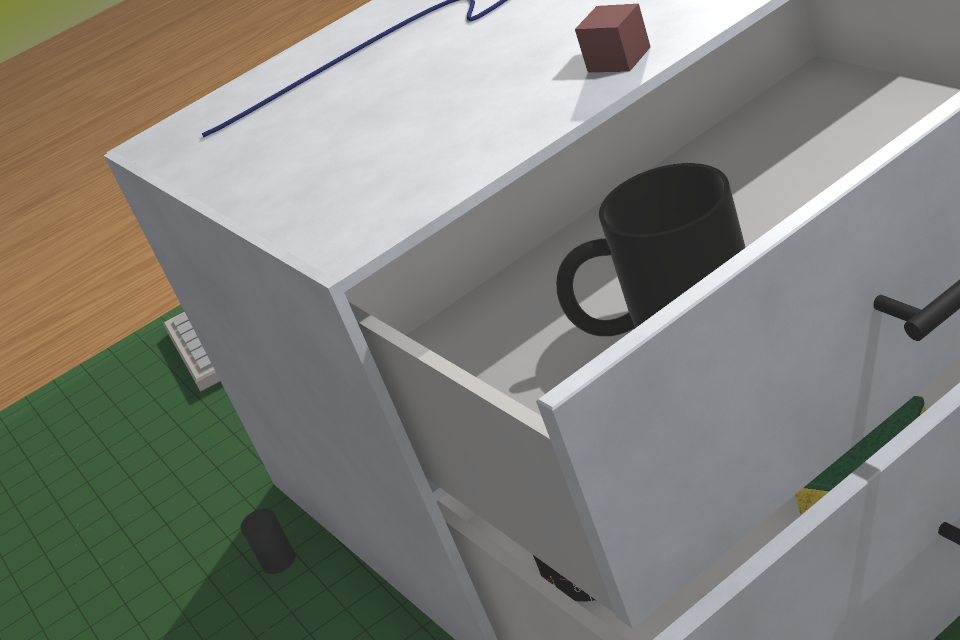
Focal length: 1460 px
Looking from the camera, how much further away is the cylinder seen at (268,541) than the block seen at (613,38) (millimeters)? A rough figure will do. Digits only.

213

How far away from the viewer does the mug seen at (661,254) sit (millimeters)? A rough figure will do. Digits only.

799

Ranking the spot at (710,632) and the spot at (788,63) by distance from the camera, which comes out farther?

spot at (788,63)

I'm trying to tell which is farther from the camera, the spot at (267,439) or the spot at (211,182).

spot at (267,439)

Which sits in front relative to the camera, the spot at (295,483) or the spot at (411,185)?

spot at (411,185)

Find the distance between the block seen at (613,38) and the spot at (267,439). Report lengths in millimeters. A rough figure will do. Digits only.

419

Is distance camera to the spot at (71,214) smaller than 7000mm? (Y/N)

Y

